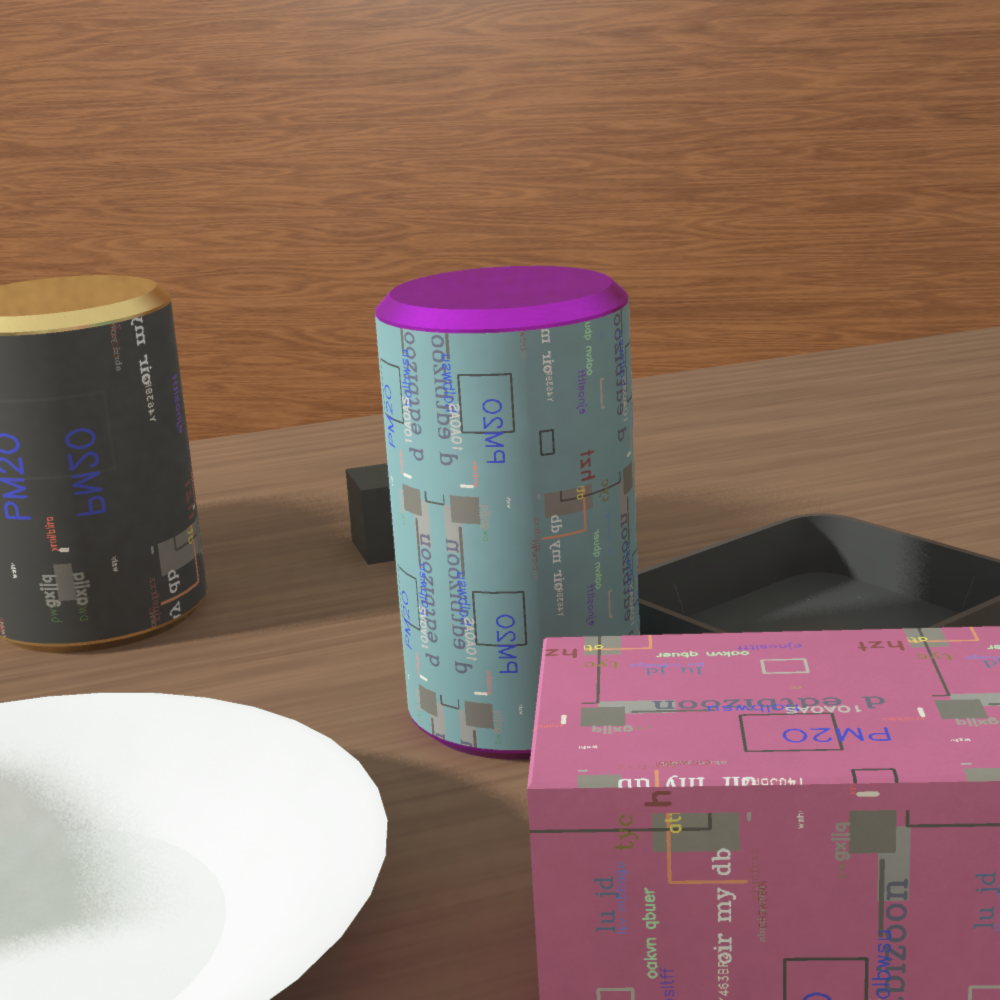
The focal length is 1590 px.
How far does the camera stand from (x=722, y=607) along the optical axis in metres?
0.507

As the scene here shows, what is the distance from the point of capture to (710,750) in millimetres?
287

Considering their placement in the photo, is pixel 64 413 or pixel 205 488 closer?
pixel 64 413

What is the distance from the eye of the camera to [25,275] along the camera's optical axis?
130.72 inches

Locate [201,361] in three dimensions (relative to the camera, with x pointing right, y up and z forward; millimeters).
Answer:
(-618, 287, 3285)

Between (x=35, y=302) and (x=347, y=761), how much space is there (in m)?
0.202

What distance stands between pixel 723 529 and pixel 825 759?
12.05 inches

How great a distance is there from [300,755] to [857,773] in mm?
159

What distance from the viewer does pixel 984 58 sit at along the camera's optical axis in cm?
273.4

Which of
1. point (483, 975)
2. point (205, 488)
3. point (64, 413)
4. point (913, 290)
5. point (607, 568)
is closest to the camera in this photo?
point (483, 975)

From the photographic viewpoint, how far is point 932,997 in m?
0.287

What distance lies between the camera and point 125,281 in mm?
522

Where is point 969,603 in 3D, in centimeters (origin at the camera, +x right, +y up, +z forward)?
(14.4, -3.2, 48.8)

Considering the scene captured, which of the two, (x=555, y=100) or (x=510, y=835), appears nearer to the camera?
(x=510, y=835)

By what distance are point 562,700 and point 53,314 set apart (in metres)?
0.241

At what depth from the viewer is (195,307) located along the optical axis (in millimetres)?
3249

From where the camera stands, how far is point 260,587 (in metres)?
0.556
